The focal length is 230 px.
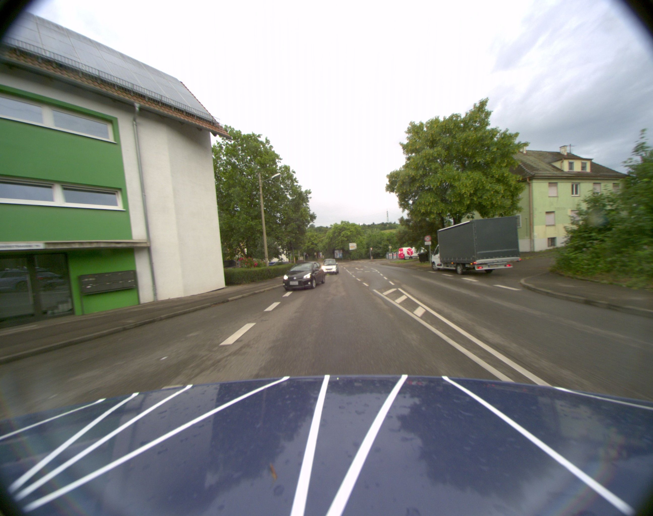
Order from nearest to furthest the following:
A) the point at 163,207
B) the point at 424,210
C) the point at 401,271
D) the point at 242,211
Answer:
the point at 163,207 → the point at 424,210 → the point at 401,271 → the point at 242,211

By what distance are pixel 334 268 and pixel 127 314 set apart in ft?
53.7

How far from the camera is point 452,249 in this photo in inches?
609

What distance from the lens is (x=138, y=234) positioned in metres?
9.88

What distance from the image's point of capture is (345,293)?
11.1 meters

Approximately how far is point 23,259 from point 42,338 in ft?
12.7

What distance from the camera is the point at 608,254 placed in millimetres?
8334

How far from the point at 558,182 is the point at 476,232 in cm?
1921

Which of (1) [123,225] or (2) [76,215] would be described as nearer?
(2) [76,215]

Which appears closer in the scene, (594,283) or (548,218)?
(594,283)

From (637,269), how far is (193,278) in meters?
17.2

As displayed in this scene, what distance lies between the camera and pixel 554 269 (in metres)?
12.2

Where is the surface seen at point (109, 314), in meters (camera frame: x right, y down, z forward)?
(-8.47, 2.08, 8.91)

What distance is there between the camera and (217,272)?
13.5 meters

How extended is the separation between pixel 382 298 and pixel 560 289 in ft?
20.9

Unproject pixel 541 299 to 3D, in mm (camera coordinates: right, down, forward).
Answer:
(7019, 1276, 7544)

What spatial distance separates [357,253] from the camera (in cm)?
6123

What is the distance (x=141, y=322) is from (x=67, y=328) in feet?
6.48

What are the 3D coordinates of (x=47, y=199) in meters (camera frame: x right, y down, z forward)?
(-11.77, -2.57, 9.62)

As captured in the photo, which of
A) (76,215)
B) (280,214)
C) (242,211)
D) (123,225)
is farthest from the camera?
(280,214)

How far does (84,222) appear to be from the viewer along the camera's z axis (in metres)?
8.60

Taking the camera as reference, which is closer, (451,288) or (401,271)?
(451,288)

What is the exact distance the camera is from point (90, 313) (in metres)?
8.67
